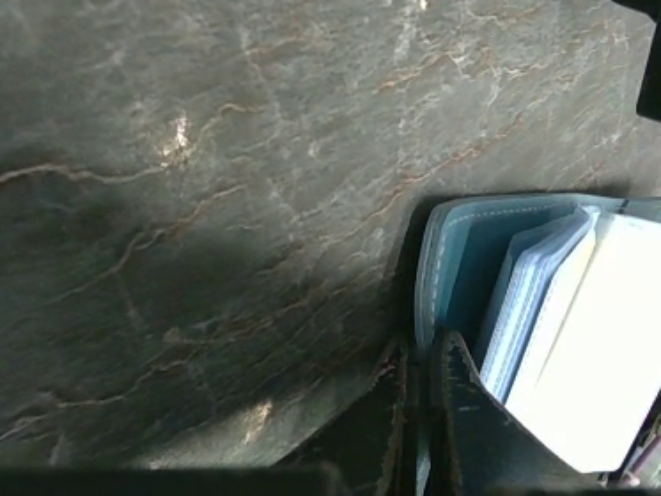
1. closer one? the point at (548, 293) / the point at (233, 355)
point at (233, 355)
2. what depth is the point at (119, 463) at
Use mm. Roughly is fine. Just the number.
104
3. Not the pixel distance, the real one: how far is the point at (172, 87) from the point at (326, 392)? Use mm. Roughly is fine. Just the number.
74
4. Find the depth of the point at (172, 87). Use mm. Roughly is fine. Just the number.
82
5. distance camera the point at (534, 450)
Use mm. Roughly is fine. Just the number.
82
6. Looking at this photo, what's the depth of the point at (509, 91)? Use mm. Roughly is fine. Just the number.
136
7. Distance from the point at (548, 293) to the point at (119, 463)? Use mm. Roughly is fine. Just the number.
94
